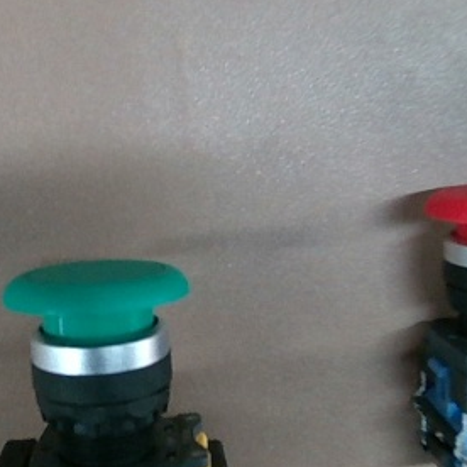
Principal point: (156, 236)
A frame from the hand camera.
### Give me the signed offset of the green-capped button from the camera along each of the axes x right, y down, z forward, in cm.
(-1.2, 1.3, 12.9)

